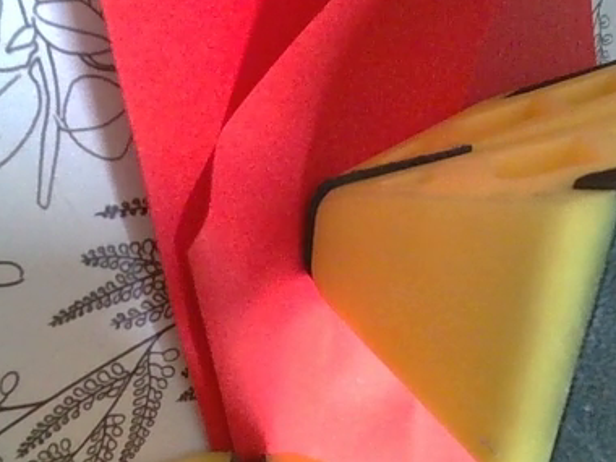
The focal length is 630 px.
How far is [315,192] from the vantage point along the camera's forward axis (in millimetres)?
88

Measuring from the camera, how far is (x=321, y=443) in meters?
0.10

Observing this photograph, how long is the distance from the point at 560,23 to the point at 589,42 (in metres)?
0.01

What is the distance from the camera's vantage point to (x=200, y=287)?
0.08m

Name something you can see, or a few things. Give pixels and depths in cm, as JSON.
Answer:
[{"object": "red paper", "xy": [363, 101], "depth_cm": 9.2}]

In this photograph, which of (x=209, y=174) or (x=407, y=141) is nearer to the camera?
(x=209, y=174)

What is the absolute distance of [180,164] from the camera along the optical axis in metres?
0.07

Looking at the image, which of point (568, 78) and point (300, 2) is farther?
point (568, 78)

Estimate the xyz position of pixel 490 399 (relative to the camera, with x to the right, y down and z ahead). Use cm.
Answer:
(1.9, 1.8, 6.9)

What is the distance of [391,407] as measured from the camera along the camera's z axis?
108 millimetres

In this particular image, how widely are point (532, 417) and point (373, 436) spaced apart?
4.5 centimetres

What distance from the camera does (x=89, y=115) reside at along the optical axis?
6.9cm

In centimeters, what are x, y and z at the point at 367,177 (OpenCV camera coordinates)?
(0.8, -0.7, 8.7)

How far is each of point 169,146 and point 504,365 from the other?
1.73 inches

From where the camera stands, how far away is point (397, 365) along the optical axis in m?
0.08

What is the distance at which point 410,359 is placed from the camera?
0.08 m

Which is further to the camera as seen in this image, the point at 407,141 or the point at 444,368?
the point at 407,141
